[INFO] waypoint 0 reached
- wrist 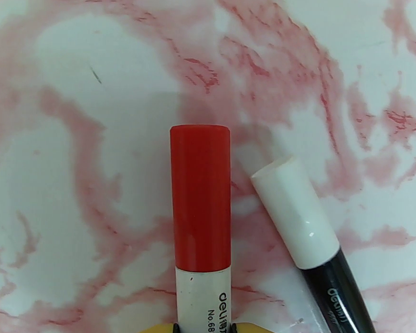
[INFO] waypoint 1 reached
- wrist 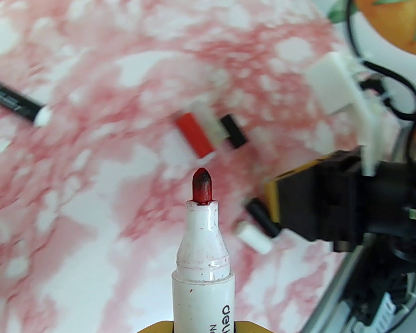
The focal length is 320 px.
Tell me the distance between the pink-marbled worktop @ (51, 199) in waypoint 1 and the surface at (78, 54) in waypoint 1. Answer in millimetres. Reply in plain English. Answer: Straight line: 124 mm.
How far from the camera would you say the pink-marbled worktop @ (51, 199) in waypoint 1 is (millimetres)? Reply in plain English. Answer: About 202 mm.
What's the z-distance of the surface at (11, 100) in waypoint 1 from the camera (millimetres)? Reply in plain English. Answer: Around 193 mm.
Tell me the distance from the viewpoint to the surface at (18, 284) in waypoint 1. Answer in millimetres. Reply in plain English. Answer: 172 mm.
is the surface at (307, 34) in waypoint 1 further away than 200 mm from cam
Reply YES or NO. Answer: YES
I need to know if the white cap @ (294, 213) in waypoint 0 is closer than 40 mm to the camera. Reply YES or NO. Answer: NO
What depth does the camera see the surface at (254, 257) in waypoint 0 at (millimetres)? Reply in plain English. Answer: 97 mm, roughly.
